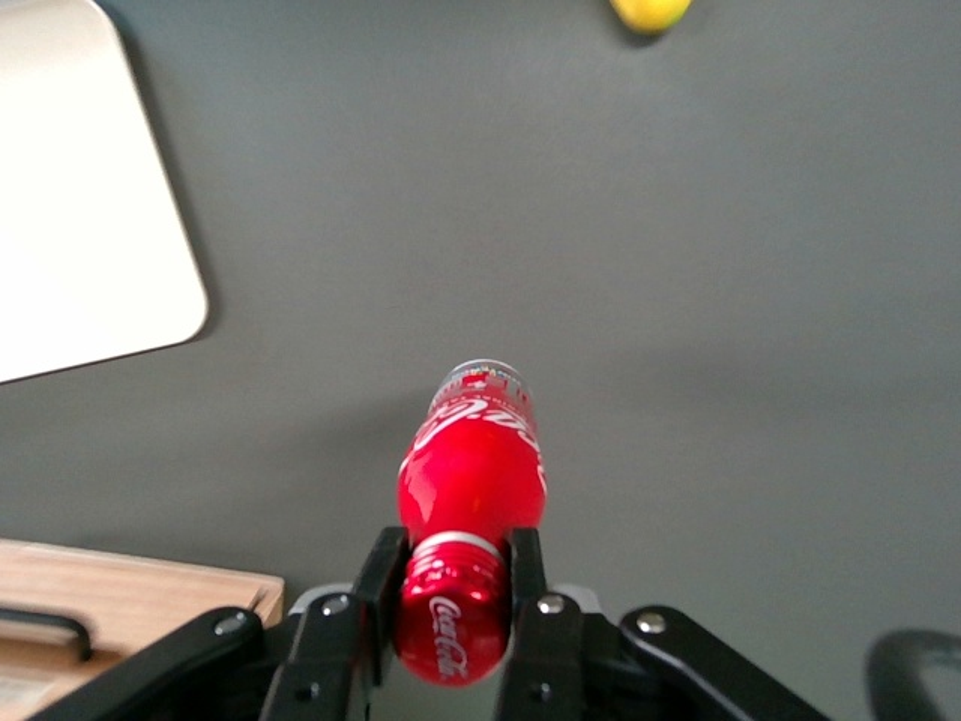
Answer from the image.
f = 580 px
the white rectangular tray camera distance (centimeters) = 45.8
